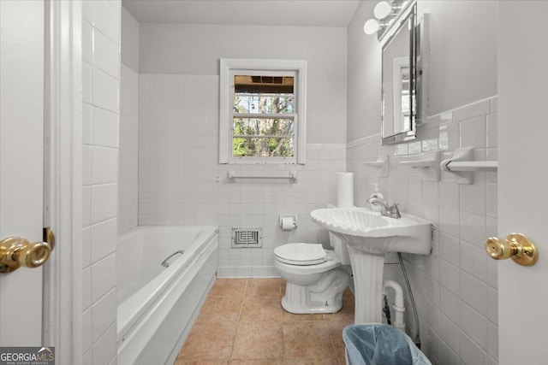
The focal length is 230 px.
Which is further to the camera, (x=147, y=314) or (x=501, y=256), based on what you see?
(x=147, y=314)

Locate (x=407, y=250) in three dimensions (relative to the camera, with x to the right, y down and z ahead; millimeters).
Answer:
(622, 316, 1067)

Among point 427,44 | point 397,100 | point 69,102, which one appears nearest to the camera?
point 69,102

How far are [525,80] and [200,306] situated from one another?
6.77ft

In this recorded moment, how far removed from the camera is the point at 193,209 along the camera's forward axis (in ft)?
7.57

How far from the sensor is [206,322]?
63.6 inches

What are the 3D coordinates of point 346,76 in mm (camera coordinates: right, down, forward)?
(737, -1082, 2328)

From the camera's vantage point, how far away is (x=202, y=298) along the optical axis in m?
1.83

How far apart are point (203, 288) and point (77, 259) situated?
1.42 metres

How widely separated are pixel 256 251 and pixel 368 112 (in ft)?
5.38

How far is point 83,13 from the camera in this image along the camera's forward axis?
0.61 m

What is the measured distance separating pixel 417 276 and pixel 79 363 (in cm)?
137

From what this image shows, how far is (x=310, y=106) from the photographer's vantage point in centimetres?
233

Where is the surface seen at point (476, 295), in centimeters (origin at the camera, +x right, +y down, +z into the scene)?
(73, 41, 83)

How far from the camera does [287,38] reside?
7.52 feet

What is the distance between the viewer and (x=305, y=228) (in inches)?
91.1

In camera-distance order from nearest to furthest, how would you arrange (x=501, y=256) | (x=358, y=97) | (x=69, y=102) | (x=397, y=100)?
(x=501, y=256), (x=69, y=102), (x=397, y=100), (x=358, y=97)

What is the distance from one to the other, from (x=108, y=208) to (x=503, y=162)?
0.99m

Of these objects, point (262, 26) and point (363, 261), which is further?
point (262, 26)

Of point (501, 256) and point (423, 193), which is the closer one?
point (501, 256)

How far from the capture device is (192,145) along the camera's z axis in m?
2.30

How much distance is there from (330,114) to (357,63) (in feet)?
1.67

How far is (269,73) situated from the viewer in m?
2.35
